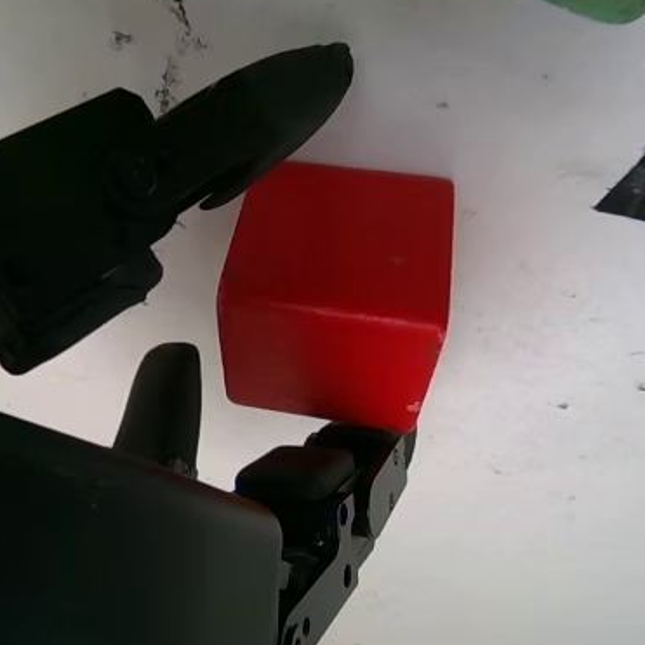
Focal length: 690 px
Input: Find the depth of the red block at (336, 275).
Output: around 14.8 centimetres
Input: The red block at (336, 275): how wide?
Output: around 4.8 centimetres
